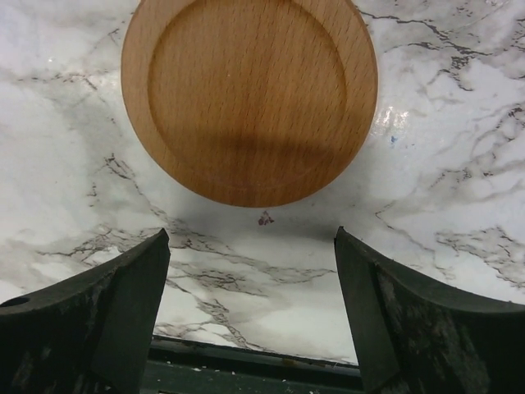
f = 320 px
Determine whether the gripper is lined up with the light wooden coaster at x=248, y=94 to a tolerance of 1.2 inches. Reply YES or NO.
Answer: NO
